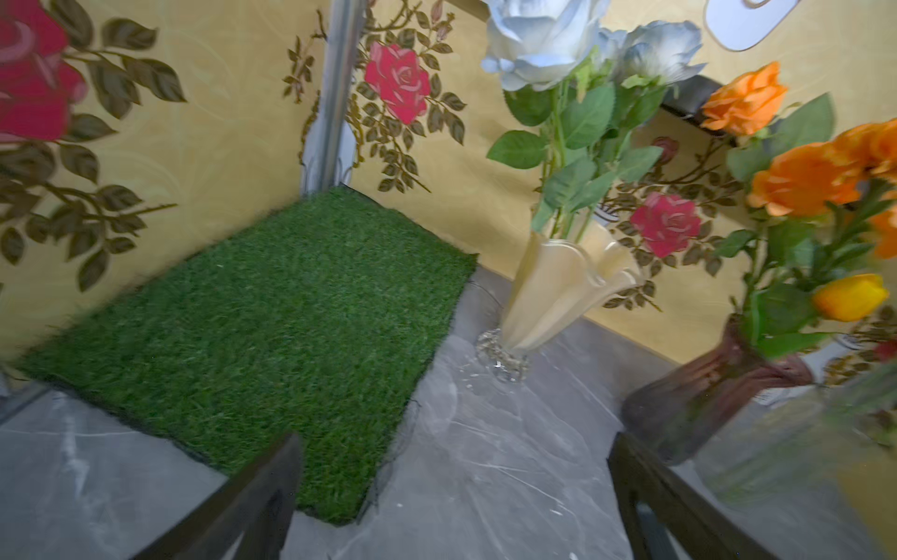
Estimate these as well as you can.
**What is the fingertip distance to the cream-amber vase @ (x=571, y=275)?
1) 28 cm
2) 17 cm
3) 48 cm**
1

**Lining up with the flower @ (x=543, y=33) — what's the left/right and up/down move for the gripper?
1) right 5 cm / up 12 cm
2) right 5 cm / down 12 cm
3) left 5 cm / up 12 cm
4) left 5 cm / down 12 cm**
1

